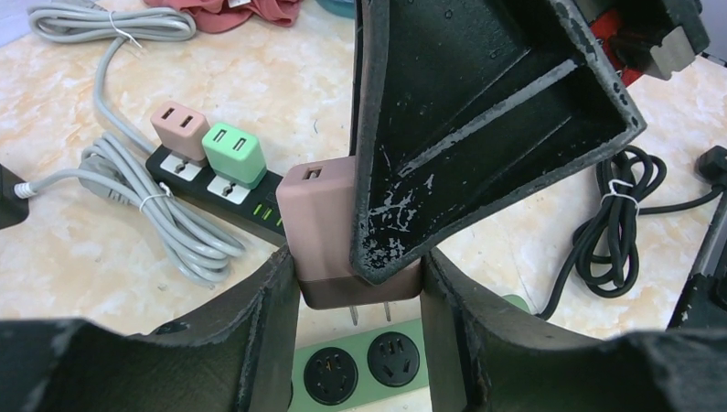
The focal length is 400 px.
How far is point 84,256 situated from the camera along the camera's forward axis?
327 millimetres

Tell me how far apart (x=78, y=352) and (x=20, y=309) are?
0.368 m

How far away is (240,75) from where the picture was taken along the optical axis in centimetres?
43.9

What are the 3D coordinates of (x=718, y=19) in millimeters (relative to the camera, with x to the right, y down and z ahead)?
(480, -252, 532)

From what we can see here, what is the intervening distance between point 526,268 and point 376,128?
0.978 feet

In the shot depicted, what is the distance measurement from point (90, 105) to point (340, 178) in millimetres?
411

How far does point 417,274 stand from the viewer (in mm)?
130

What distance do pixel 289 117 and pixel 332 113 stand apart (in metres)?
0.046

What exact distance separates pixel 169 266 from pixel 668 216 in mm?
466

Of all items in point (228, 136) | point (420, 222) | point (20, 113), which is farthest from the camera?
point (20, 113)

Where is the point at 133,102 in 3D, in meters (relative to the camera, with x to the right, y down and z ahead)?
(-0.244, -0.110, 0.411)

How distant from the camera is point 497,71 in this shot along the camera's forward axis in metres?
0.092

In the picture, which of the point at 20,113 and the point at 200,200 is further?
the point at 20,113

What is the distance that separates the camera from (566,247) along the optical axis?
0.361 m

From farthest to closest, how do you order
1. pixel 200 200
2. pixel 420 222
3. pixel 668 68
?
pixel 200 200 → pixel 420 222 → pixel 668 68

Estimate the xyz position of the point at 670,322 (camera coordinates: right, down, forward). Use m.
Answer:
(0.261, 0.099, 0.335)

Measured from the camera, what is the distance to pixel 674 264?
0.361 meters

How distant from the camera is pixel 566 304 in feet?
1.098

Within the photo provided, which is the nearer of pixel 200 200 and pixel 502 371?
pixel 502 371

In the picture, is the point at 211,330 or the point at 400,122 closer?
the point at 211,330

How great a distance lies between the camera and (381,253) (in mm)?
113

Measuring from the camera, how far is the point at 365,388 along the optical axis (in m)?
0.268

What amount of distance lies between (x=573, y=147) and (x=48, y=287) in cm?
38.3
